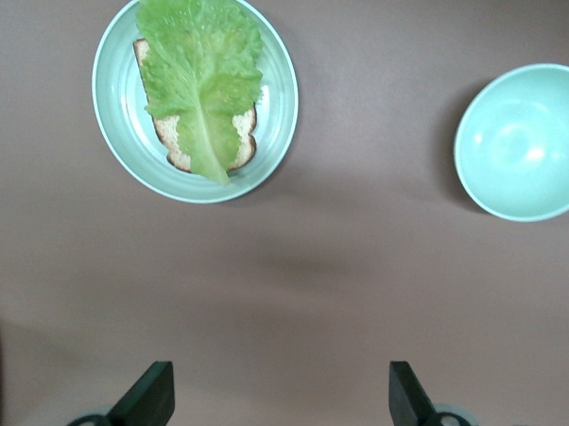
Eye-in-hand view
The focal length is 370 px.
What lateral correction lines the TCP up with the green bowl at (530, 144) (inches)?
right: 9.1
Tell me the gap between the fingertips and the lettuce leaf at (202, 76). Give it in inches. Leave out the unit.
11.0
How far ahead, along the approach direction, is the plate at (118, 93) from the gripper fingers (inches)? Leave out the unit.
8.4
To get my fingers lined up with the plate at (118, 93), which way and how far do I move sideways (inches)?
left: 6.9
Teleop check — nudging the hand 20in forward, would it still be short of the green bowl at (530, 144)?
nope
